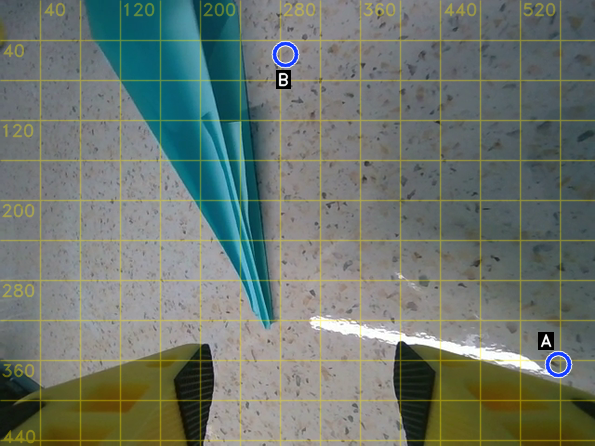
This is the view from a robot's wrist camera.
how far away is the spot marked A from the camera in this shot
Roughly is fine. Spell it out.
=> ten centimetres
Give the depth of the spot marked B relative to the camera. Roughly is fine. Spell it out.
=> fourteen centimetres
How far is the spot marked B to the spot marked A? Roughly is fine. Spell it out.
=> fourteen centimetres
